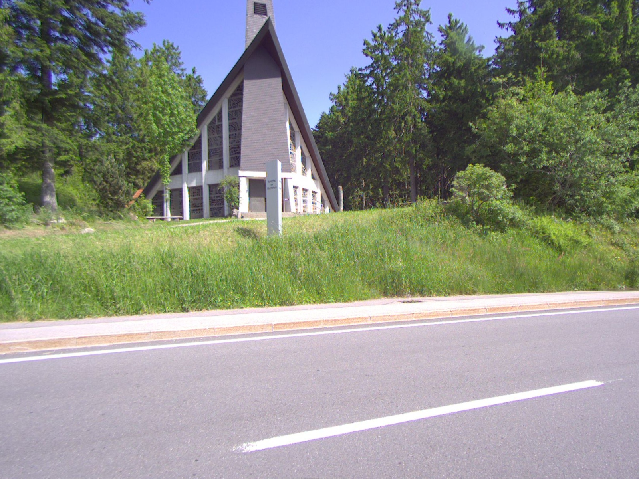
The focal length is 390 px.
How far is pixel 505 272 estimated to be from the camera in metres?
12.6

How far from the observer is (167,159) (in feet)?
101

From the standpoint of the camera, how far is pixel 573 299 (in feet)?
33.2

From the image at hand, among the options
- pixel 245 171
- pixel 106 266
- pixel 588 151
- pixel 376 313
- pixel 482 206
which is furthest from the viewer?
pixel 245 171

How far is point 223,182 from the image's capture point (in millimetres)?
26126

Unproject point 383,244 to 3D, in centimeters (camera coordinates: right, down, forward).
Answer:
(195, 16, 1206)

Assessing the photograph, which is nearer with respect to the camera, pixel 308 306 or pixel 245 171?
pixel 308 306

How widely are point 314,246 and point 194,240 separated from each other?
10.7 feet

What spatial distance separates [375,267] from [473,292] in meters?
2.93

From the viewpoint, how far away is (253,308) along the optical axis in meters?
8.93

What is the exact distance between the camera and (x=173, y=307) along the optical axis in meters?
8.63

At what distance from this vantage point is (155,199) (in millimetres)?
32493

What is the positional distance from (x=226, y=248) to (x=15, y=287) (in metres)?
4.83

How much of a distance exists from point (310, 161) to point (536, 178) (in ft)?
67.3

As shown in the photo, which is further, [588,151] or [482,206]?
[588,151]

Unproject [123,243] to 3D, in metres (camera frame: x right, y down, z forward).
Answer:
(-4.69, 0.09, 9.31)

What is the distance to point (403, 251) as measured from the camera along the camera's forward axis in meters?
12.6

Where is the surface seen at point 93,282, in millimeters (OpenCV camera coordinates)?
(-4915, 896, 8457)

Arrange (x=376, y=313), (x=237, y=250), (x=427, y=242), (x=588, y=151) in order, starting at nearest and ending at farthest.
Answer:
(x=376, y=313)
(x=237, y=250)
(x=427, y=242)
(x=588, y=151)

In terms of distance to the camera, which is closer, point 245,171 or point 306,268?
point 306,268

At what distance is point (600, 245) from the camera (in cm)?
1666

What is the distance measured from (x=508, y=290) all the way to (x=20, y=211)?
705 inches

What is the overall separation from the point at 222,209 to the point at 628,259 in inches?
961
